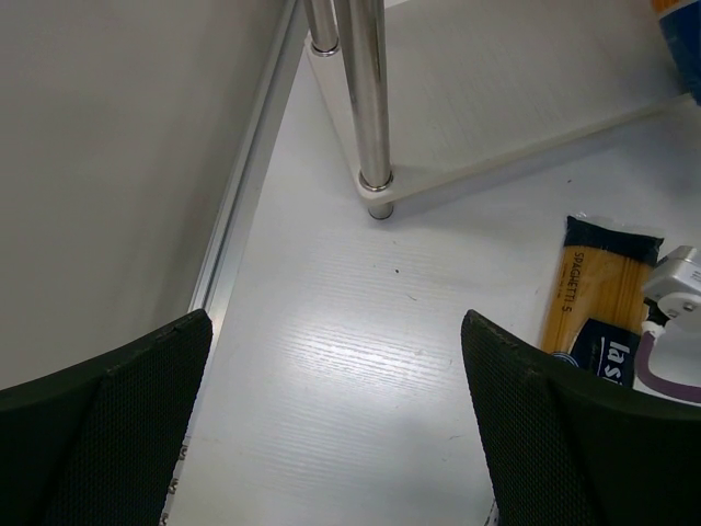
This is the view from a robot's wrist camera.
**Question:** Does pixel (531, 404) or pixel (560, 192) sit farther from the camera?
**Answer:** pixel (560, 192)

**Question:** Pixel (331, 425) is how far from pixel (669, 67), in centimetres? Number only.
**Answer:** 44

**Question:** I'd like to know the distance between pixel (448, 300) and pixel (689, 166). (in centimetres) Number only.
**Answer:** 27

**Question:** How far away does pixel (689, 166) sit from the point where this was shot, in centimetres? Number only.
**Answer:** 41

